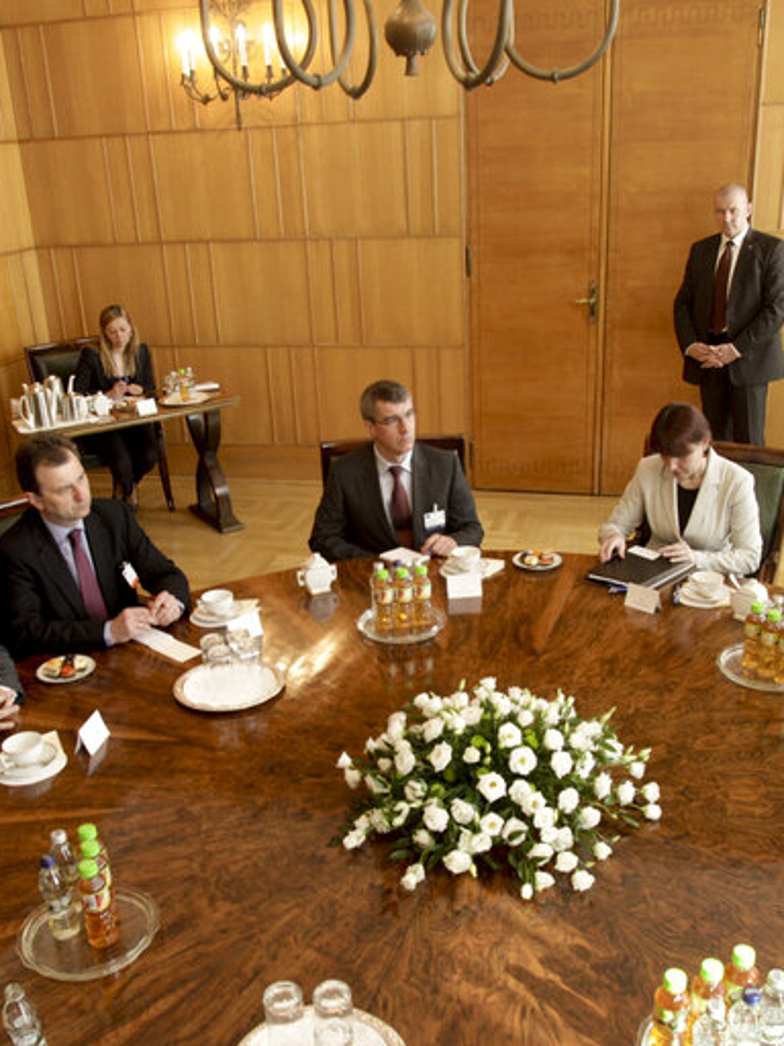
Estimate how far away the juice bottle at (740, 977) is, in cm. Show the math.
Edges: (744, 942), (740, 999)
Actual size ≈ 9.0 cm
Apparent size = √((744 - 740)² + (999 - 942)²) = 57 px
Focal length ≈ 970 px
Distance from the camera = focal length × actual size / apparent size = 970 × 9.0 / 57 = 153.2 cm
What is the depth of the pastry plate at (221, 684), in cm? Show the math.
Edges: (172, 692), (283, 685)
Actual size ≈ 30.4 cm
Apparent size = √((283 - 172)² + (692 - 685)²) = 111 px
Distance from the camera = focal length × actual size / apparent size = 970 × 30.4 / 111 = 265.7 cm
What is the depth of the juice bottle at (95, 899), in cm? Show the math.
Edges: (90, 858), (105, 949)
Actual size ≈ 17.0 cm
Apparent size = √((105 - 90)² + (949 - 858)²) = 92 px
Distance from the camera = focal length × actual size / apparent size = 970 × 17.0 / 92 = 179.2 cm
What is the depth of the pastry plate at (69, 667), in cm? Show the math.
Edges: (35, 671), (96, 666)
Actual size ≈ 17.5 cm
Apparent size = √((96 - 35)² + (671 - 666)²) = 61 px
Distance from the camera = focal length × actual size / apparent size = 970 × 17.5 / 61 = 278.3 cm
